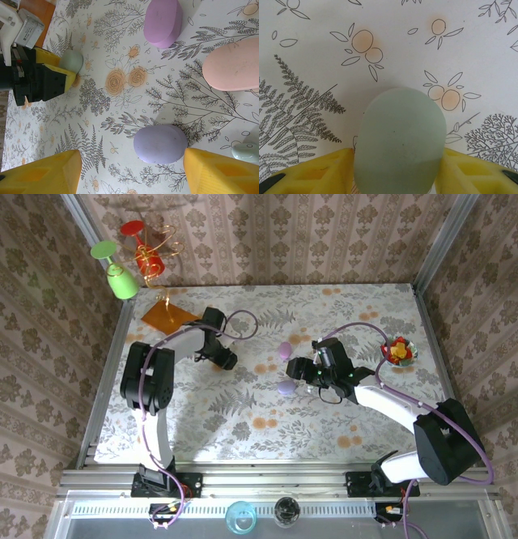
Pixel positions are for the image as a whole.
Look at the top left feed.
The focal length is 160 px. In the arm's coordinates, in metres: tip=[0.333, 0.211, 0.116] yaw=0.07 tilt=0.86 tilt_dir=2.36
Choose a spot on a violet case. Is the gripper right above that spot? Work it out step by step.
Violet case: pixel (163, 21)
Where the gripper would land: (180, 142)
Offset right in the picture ≈ -0.008 m
Offset up in the picture ≈ 0.131 m
Picture right, in the arm's axes = (cos(yaw), sin(yaw)) = (cos(0.07), sin(0.07)) = (0.998, 0.070)
Picture up, in the arm's axes = (-sin(yaw), cos(yaw)) = (-0.070, 0.998)
Move = offset right × picture right + offset up × picture up = -0.008 × (0.998, 0.070) + 0.131 × (-0.070, 0.998) = (-0.017, 0.130) m
Goal = tip + move = (0.333, 0.211) + (-0.017, 0.130) = (0.316, 0.341) m
Length of the move = √((-0.017)² + 0.130²) = 0.131 m
Lined up (within 0.02 m)? 0.131 ≥ 0.02, so no
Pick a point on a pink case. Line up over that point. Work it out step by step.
Pink case: pixel (232, 64)
Where the gripper would land: (180, 142)
Offset right in the picture ≈ 0.051 m
Offset up in the picture ≈ 0.066 m
Picture right, in the arm's axes = (cos(yaw), sin(yaw)) = (cos(0.07), sin(0.07)) = (0.998, 0.070)
Picture up, in the arm's axes = (-sin(yaw), cos(yaw)) = (-0.070, 0.998)
Move = offset right × picture right + offset up × picture up = 0.051 × (0.998, 0.070) + 0.066 × (-0.070, 0.998) = (0.046, 0.069) m
Goal = tip + move = (0.333, 0.211) + (0.046, 0.069) = (0.379, 0.280) m
Length of the move = √(0.046² + 0.069²) = 0.083 m
Already lined up (within 0.02 m)? 0.083 ≥ 0.02, so no
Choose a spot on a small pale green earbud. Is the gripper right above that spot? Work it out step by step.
Small pale green earbud: pixel (246, 151)
Where the gripper would land: (180, 142)
Offset right in the picture ≈ 0.051 m
Offset up in the picture ≈ -0.008 m
Picture right, in the arm's axes = (cos(yaw), sin(yaw)) = (cos(0.07), sin(0.07)) = (0.998, 0.070)
Picture up, in the arm's axes = (-sin(yaw), cos(yaw)) = (-0.070, 0.998)
Move = offset right × picture right + offset up × picture up = 0.051 × (0.998, 0.070) + (-0.008) × (-0.070, 0.998) = (0.051, -0.004) m
Goal = tip + move = (0.333, 0.211) + (0.051, -0.004) = (0.384, 0.207) m
Length of the move = √(0.051² + (-0.004)²) = 0.051 m
Lined up (within 0.02 m)? 0.051 ≥ 0.02, so no
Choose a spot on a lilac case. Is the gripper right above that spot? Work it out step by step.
Lilac case: pixel (160, 143)
Where the gripper would land: (180, 142)
Offset right in the picture ≈ -0.020 m
Offset up in the picture ≈ -0.002 m
Picture right, in the arm's axes = (cos(yaw), sin(yaw)) = (cos(0.07), sin(0.07)) = (0.998, 0.070)
Picture up, in the arm's axes = (-sin(yaw), cos(yaw)) = (-0.070, 0.998)
Move = offset right × picture right + offset up × picture up = -0.020 × (0.998, 0.070) + (-0.002) × (-0.070, 0.998) = (-0.020, -0.003) m
Goal = tip + move = (0.333, 0.211) + (-0.020, -0.003) = (0.313, 0.208) m
Length of the move = √((-0.020)² + (-0.003)²) = 0.02022 m
Lined up (within 0.02 m)? 0.02022 ≥ 0.02, so no
